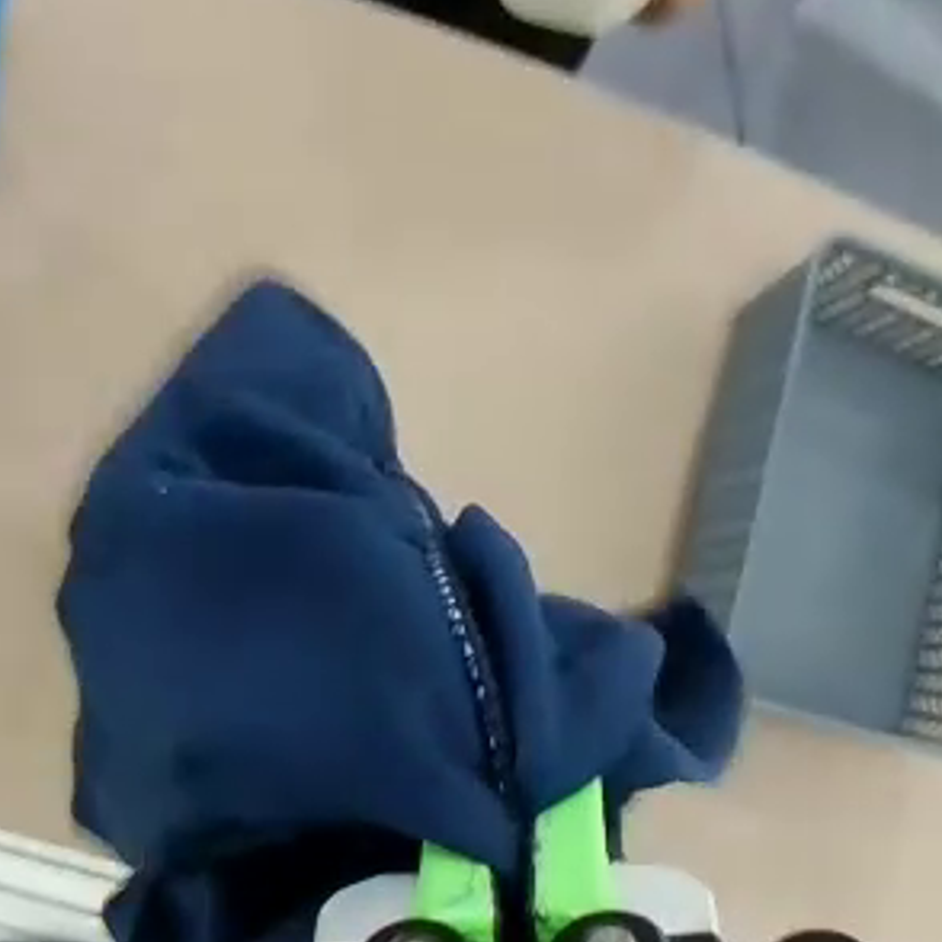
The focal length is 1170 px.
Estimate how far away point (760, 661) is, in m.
0.81
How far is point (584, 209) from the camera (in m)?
0.79
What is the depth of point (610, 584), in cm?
77.7
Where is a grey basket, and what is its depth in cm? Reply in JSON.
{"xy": [882, 453], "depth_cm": 84.4}
